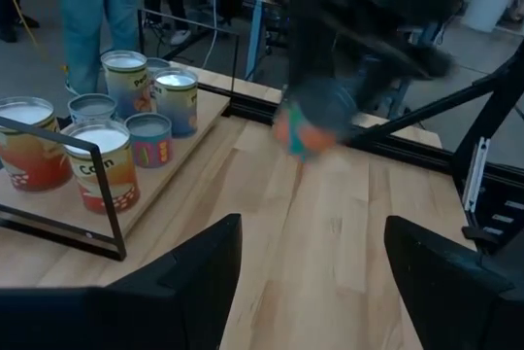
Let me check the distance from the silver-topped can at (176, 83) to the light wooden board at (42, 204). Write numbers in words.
ten inches

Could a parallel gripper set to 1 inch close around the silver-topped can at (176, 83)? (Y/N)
N

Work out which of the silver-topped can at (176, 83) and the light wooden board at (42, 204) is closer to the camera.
the light wooden board

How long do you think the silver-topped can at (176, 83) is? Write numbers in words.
four inches

